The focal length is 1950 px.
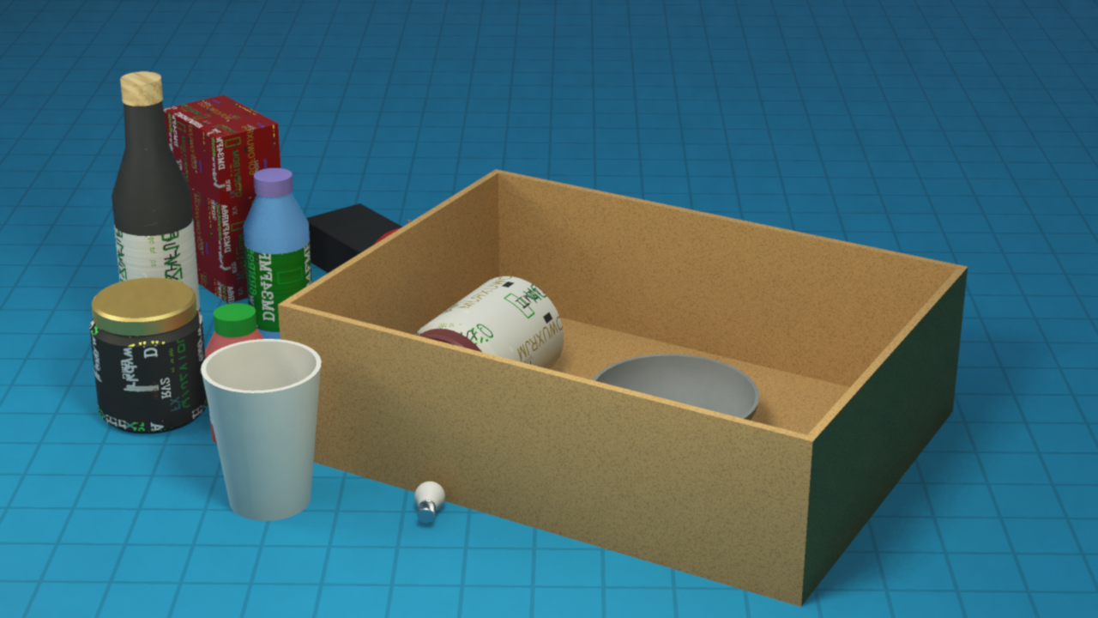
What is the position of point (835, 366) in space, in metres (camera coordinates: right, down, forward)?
(0.221, 0.044, 1.502)

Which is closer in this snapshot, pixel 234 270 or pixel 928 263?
pixel 928 263

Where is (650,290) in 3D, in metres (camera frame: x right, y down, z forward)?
(0.081, -0.015, 1.561)

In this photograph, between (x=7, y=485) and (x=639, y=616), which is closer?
(x=639, y=616)

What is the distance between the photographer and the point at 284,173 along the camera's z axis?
5.028 ft

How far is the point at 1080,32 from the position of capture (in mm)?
2350

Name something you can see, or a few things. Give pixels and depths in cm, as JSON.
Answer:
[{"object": "jar", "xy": [147, 355], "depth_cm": 140.5}, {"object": "bulb", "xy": [429, 500], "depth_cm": 132.2}]

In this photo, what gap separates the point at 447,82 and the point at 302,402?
3.060 feet

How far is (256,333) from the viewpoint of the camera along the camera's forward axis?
1401 millimetres

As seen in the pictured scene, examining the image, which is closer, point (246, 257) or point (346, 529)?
point (346, 529)

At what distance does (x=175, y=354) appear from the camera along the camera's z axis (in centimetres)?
141.5

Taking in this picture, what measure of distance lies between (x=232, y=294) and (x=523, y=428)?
0.439 m

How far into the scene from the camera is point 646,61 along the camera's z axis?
7.357ft

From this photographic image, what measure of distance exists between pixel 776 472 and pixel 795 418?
0.255 meters

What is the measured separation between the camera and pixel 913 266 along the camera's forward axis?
1438 millimetres

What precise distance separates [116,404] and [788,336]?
1.683ft

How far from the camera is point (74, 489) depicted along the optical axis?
4.481 ft

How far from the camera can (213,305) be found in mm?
1640
